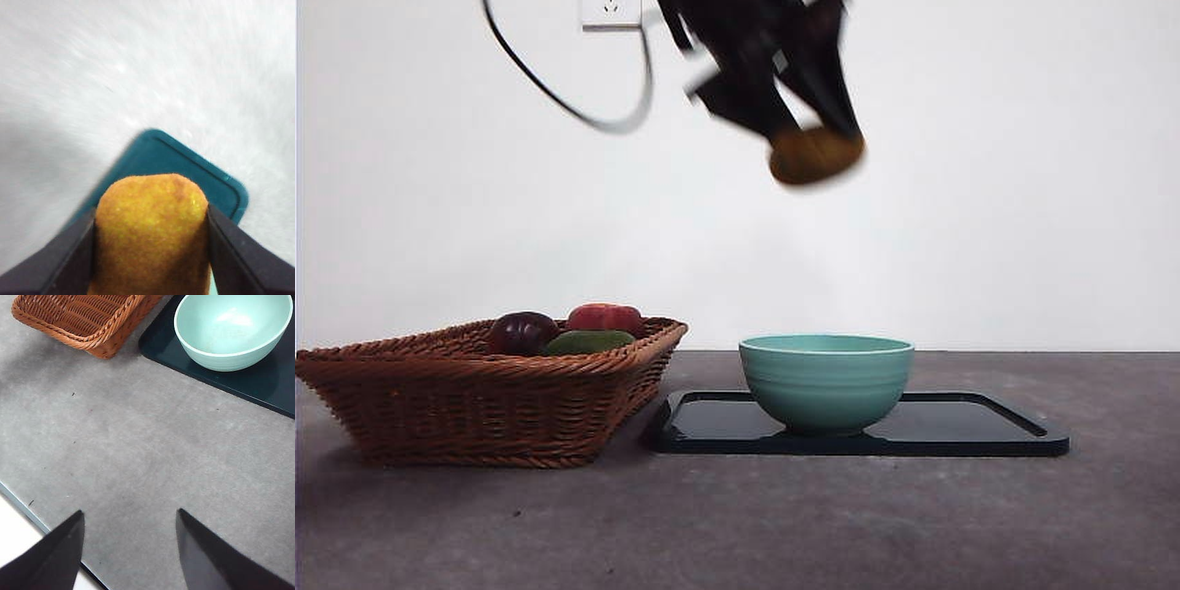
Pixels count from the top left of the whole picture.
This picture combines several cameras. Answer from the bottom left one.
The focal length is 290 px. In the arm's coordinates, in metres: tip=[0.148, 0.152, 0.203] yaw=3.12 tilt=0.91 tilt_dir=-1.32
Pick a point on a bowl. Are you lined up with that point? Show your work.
Bowl: at (232, 331)
Where the gripper would land if lowered straight down: (192, 568)
Offset right in the picture ≈ 0.079 m
Offset up in the picture ≈ 0.276 m
Picture right, in the arm's axes = (cos(yaw), sin(yaw)) = (cos(3.12), sin(3.12)) = (-1.000, 0.022)
Picture up, in the arm's axes = (-sin(yaw), cos(yaw)) = (-0.022, -1.000)
Move = offset right * picture right + offset up * picture up = 0.079 * (-1.000, 0.022) + 0.276 * (-0.022, -1.000) = (-0.085, -0.274) m
Target = tip + move = (0.148, 0.152) + (-0.085, -0.274) = (0.063, -0.122) m
Distance to move = sqrt((-0.085)^2 + (-0.274)^2) = 0.287 m
Lined up (within 0.02 m)? 0.287 >= 0.02, so no
